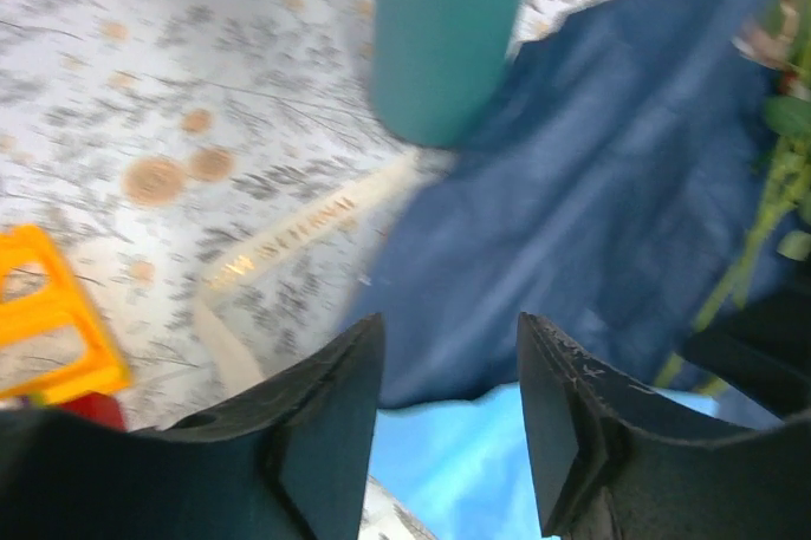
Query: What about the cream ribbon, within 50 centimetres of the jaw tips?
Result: yes
